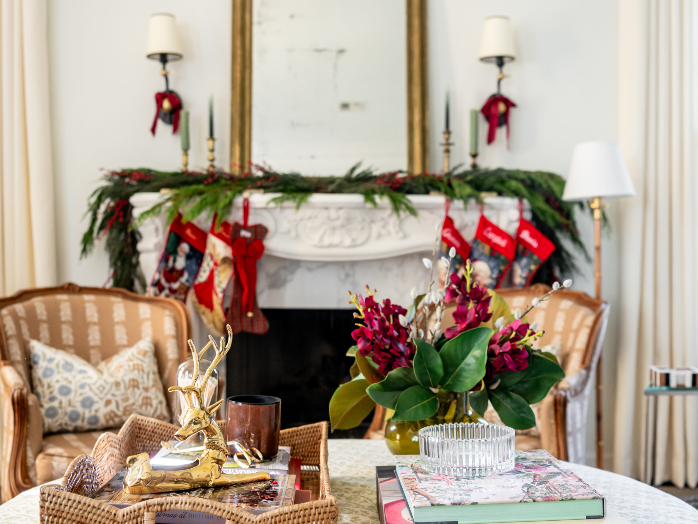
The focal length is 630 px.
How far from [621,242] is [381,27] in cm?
149

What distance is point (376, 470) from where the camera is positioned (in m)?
1.08

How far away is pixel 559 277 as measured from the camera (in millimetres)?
2839

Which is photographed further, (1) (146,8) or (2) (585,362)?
(1) (146,8)

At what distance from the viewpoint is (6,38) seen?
104 inches

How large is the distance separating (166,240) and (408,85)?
1.30 meters

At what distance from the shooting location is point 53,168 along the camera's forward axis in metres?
2.80

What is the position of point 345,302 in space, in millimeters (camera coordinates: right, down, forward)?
(-16, 180, 2828)

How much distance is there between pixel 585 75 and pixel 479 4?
606 mm

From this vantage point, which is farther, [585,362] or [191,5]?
[191,5]

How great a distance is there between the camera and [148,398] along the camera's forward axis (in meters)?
2.11

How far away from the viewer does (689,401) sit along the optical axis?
9.08 ft

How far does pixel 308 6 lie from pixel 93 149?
118 cm

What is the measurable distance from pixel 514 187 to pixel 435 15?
37.2 inches

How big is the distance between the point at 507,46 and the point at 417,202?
0.85 metres

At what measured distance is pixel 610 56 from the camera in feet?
9.79

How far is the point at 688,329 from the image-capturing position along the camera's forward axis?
2791 mm

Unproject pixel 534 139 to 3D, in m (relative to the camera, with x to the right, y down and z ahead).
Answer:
(0.87, -0.58, 2.98)

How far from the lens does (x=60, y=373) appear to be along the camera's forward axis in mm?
2064

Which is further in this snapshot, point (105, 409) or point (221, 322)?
point (221, 322)

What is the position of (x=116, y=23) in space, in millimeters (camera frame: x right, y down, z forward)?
(-1065, -1092, 2849)
